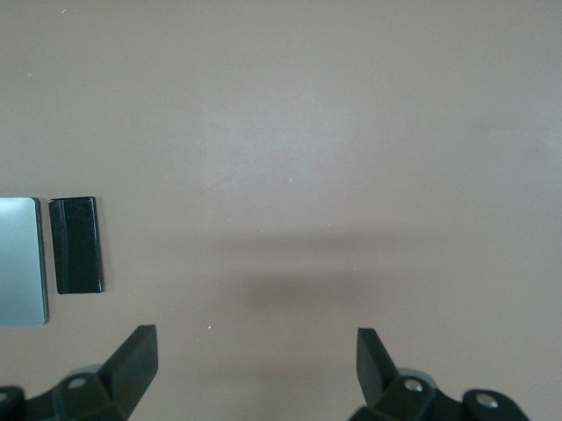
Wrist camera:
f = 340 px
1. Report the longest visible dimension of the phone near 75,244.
~15.8 cm.
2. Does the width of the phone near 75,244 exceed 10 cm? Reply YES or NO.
NO.
